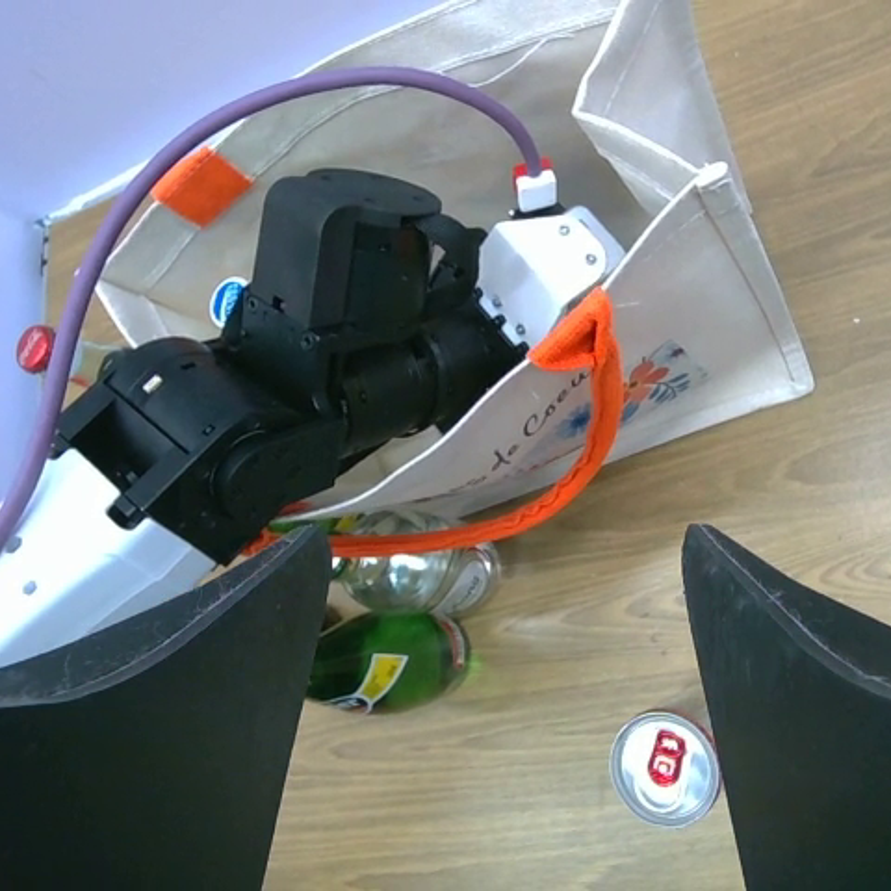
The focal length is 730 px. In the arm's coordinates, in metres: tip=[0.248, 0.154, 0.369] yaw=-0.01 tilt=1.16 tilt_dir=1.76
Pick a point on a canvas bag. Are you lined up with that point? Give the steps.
Canvas bag: pixel (604, 75)
Where the gripper would land if lowered straight down: (752, 604)
Gap right in the picture ≈ -0.004 m
Gap up in the picture ≈ 0.194 m
Picture right, in the arm's axes = (cos(yaw), sin(yaw)) = (cos(-0.01), sin(-0.01)) = (1.000, -0.010)
Picture up, in the arm's axes = (-sin(yaw), cos(yaw)) = (0.010, 1.000)
Move = gap right × picture right + gap up × picture up = -0.004 × (1.000, -0.010) + 0.194 × (0.010, 1.000) = (-0.002, 0.194) m
New position = tip + move = (0.248, 0.154) + (-0.002, 0.194) = (0.246, 0.348) m
Length of the move = √((-0.002)² + 0.194²) = 0.194 m
Lined up (within 0.02 m)? 0.194 ≥ 0.02, so no
